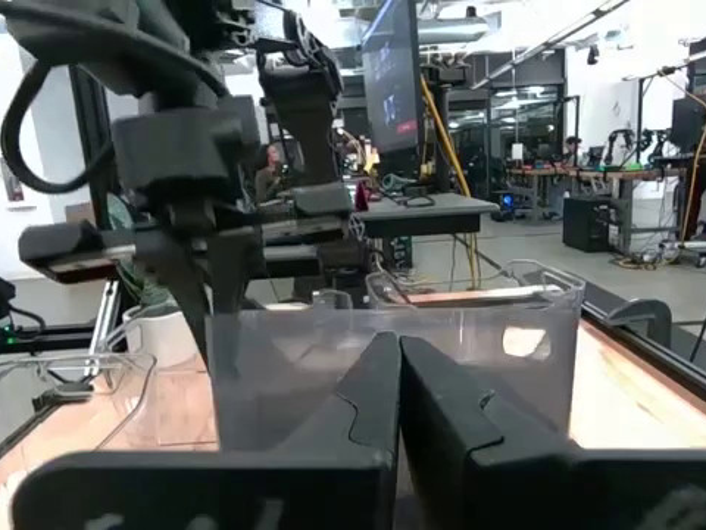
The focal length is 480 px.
The front-to-back separation from the spot at (161,318) back to the spot at (491,71) is 4.73 m.
The distance between the lens and the spot at (656,228) is 3.95 m.
Measured from the camera, the closer of the spot at (141,305) and the spot at (174,147) is the spot at (174,147).
The spot at (384,203) appears at a camera distance of 1.35 m.
The camera is separated from the spot at (444,37) by 5.09 m.
The spot at (444,37) lies at a distance from the spot at (161,318) of about 5.23 m.
